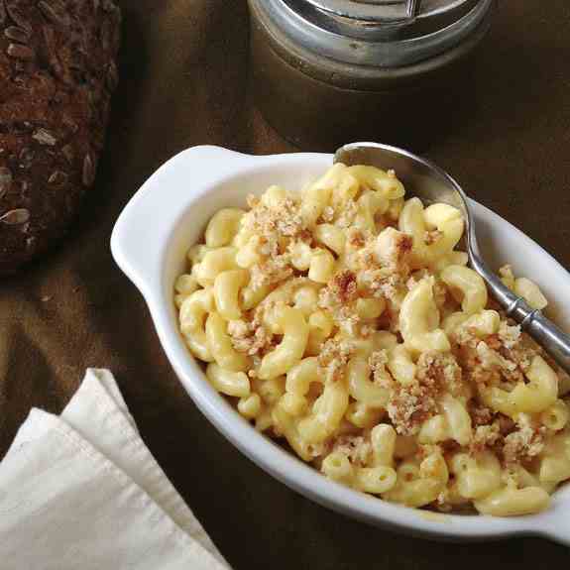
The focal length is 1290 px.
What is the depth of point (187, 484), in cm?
45.1
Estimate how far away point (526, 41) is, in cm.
56.9
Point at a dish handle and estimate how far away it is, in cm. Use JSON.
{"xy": [165, 211], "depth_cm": 44.0}
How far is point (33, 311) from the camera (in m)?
0.49
